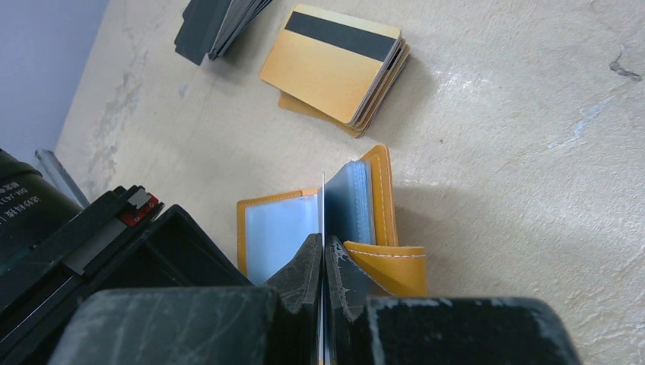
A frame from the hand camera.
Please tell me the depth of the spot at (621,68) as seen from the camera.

134 millimetres

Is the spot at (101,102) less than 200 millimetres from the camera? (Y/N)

N

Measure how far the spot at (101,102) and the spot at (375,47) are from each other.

459 millimetres

